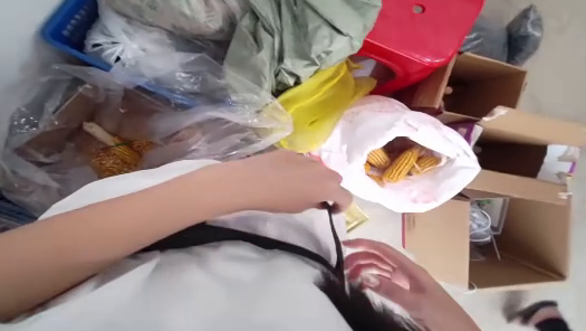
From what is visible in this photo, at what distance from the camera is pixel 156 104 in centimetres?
84.5

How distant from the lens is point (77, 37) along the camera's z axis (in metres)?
0.839

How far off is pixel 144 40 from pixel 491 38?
3.871 ft

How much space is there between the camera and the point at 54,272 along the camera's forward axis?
198 millimetres

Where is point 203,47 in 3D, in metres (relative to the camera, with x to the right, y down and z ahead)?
(-0.226, -0.394, 0.843)

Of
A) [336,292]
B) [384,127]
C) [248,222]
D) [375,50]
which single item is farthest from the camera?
[375,50]

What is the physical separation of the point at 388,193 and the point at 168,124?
0.598 metres

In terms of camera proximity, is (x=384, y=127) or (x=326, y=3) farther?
(x=384, y=127)

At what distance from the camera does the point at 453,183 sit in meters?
0.924

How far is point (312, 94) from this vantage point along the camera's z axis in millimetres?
853

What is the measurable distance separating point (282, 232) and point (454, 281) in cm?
109.1

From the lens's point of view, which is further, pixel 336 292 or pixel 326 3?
pixel 326 3

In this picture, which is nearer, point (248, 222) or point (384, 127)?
point (248, 222)

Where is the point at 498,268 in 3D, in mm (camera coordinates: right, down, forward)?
(715, 471, 1292)

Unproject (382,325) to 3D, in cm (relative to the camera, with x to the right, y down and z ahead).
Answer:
(5.0, 11.8, 20.8)

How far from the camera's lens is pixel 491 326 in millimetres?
1720

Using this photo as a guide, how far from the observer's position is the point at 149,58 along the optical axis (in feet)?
2.511

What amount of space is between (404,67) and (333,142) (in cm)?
32.1

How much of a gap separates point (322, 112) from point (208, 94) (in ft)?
0.970

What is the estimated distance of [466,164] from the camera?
0.945 metres

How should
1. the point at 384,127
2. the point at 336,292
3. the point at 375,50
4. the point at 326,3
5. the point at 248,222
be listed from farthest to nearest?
the point at 375,50
the point at 384,127
the point at 326,3
the point at 248,222
the point at 336,292

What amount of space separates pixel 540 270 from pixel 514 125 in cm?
63.5

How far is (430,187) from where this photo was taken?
3.126ft
